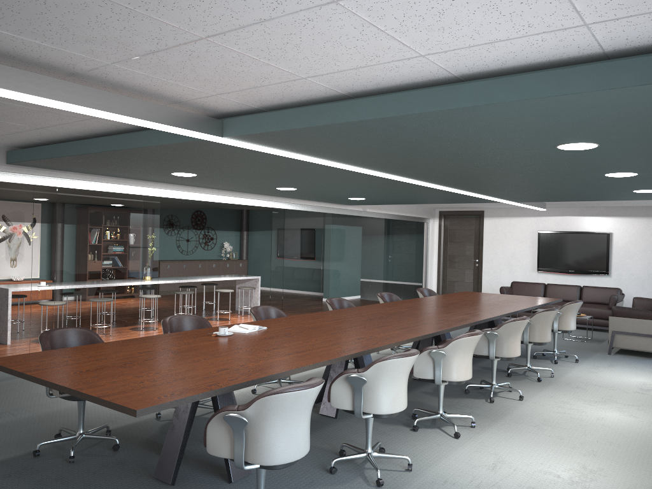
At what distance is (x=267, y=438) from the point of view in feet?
8.18

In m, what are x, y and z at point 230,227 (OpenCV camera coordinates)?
(-2.66, -0.47, 15.76)

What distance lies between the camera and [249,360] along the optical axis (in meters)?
3.24

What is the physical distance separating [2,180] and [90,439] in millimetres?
2908

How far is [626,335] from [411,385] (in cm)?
362

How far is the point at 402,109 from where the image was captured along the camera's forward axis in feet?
9.13

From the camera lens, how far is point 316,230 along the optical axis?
30.5ft

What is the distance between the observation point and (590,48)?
7.34ft

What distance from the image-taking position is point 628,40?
84.1 inches

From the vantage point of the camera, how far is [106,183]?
243 inches

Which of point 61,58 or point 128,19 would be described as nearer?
point 128,19

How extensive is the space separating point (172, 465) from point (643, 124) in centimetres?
310

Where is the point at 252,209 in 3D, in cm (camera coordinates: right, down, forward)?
(-207, -98, 1590)

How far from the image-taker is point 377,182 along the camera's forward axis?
5.93m

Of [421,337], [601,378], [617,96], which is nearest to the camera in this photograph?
[617,96]

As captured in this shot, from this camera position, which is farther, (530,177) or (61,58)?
(530,177)

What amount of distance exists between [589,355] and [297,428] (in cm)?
603

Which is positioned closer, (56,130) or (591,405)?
(56,130)

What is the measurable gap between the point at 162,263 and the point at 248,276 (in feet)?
12.5

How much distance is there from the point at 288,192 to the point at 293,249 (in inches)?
60.2

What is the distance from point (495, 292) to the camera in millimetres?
11861

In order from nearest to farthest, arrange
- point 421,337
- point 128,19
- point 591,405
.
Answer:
point 128,19, point 421,337, point 591,405

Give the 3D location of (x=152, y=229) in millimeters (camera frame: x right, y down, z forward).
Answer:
(-2063, -178, 6715)
